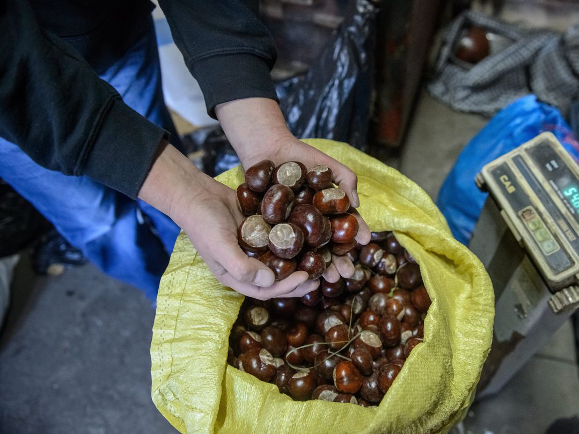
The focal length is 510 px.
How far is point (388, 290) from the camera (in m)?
0.68
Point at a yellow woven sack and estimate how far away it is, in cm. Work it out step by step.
Location: (271, 411)
Edge pixels: (153, 373), (491, 288)
Apparent span = √((491 - 153)² + (373 - 288)²) = 349 px
Physical span ≈ 38.2 cm
Distance = focal length × physical span / apparent span = 510 × 38.2 / 349 = 55.8 cm
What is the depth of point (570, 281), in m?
0.60
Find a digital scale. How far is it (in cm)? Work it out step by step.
Location: (541, 249)
Edge pixels: (496, 391), (554, 136)
Apparent span = √((554 - 496)² + (391 - 136)²) = 262 px
Physical span ≈ 33.5 cm
Distance = focal length × physical span / apparent span = 510 × 33.5 / 262 = 65.2 cm
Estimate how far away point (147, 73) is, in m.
0.77
